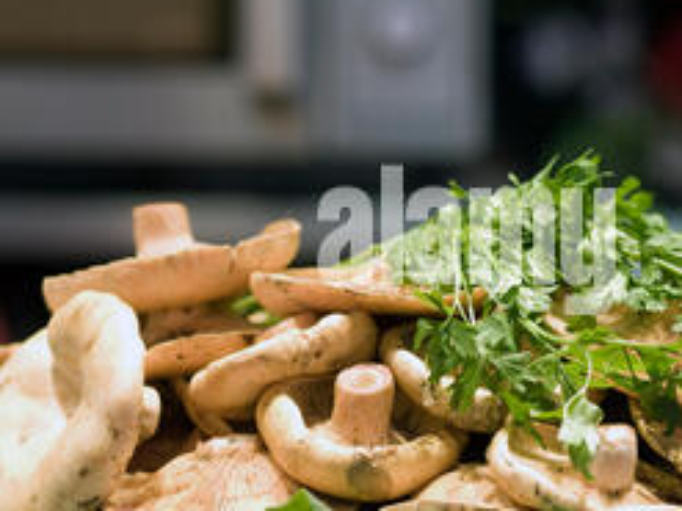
how long is the thing, the mushroom at pixel (178, 263)
a: 4.5 centimetres
b: 9.0 centimetres
Answer: b
I want to know how far the mushroom at pixel (178, 263) is from the camera.
a: 146.3 centimetres
b: 83.5 centimetres
Answer: b
Give the depth of the pile of mushrooms at pixel (379, 412) relative to the camera.
a: 78.8 centimetres
b: 154.7 centimetres
Answer: a
How far off is the parsley sprig at pixel (597, 274) from whoever took this picture?
a: 39.1 centimetres
b: 370.2 centimetres
c: 82.8 centimetres
d: 175.1 centimetres
Answer: c
